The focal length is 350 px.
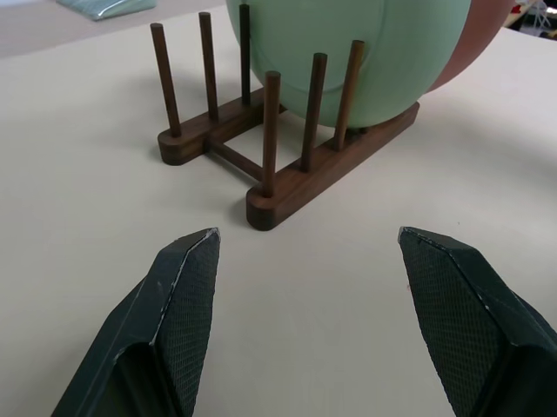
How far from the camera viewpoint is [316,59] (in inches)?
7.40

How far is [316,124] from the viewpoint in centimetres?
21.3

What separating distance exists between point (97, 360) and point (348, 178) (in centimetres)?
22.8

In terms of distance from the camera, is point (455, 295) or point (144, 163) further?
point (144, 163)

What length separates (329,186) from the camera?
0.255 metres

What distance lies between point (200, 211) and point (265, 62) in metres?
0.134

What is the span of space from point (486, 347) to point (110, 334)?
68mm

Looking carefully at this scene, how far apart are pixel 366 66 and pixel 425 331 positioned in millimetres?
179

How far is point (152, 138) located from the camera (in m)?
0.281

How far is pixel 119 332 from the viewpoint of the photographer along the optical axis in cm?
6.0

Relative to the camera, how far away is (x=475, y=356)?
65 mm

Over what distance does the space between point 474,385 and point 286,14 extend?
0.802 ft

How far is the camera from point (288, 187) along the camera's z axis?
0.223 meters

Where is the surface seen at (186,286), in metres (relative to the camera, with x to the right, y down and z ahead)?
(-0.019, 0.016, 0.072)

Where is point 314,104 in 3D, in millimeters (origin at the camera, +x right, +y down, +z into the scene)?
(21, -63, 203)

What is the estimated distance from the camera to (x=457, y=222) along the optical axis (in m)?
0.234

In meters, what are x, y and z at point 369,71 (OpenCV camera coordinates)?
(0.058, -0.089, 0.218)

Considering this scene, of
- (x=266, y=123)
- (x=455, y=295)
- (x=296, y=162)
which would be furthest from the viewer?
(x=296, y=162)

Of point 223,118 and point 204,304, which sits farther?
point 223,118

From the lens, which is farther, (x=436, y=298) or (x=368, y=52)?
(x=368, y=52)

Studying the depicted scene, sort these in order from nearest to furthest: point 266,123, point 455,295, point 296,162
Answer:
1. point 455,295
2. point 266,123
3. point 296,162

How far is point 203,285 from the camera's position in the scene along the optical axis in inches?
3.32
